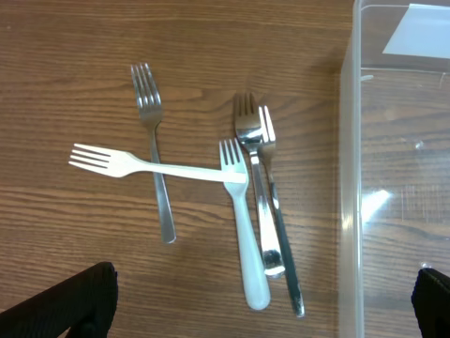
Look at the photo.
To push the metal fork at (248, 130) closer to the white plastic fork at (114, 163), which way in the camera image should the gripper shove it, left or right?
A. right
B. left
B
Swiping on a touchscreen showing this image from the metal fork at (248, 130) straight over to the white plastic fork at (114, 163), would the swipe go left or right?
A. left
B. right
A
